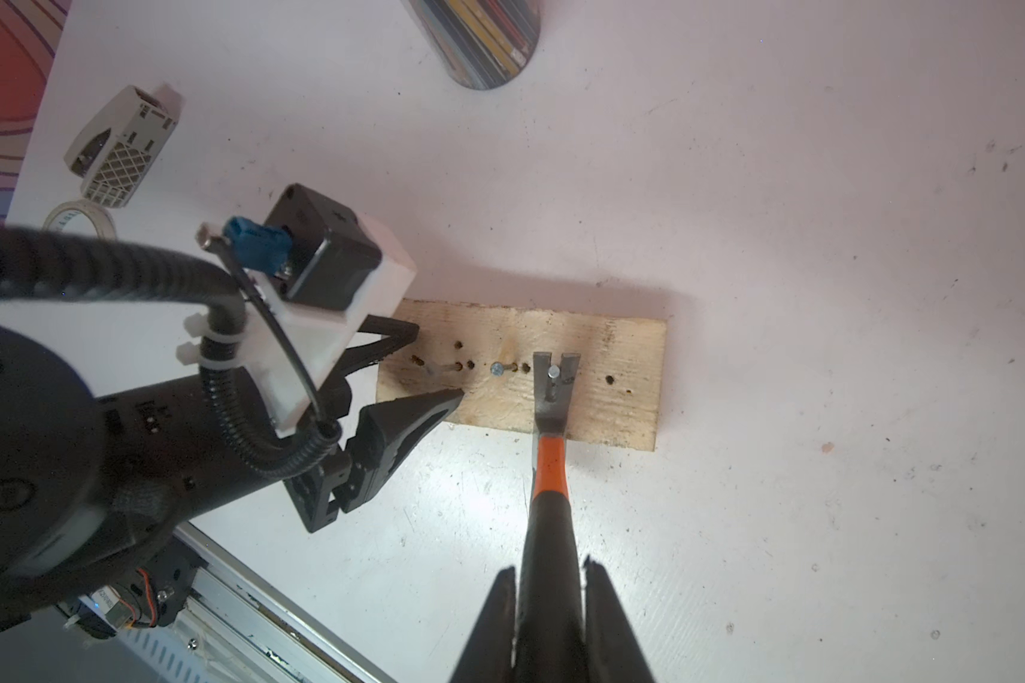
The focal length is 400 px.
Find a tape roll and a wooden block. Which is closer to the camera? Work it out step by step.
Tape roll: pixel (97, 215), depth ≈ 39.5 cm
Wooden block: pixel (469, 335), depth ≈ 27.7 cm
Compare the depths: 27.7 < 39.5
Closer: wooden block
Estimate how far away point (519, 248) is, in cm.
31.3
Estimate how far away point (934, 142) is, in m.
0.260
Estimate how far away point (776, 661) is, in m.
0.279
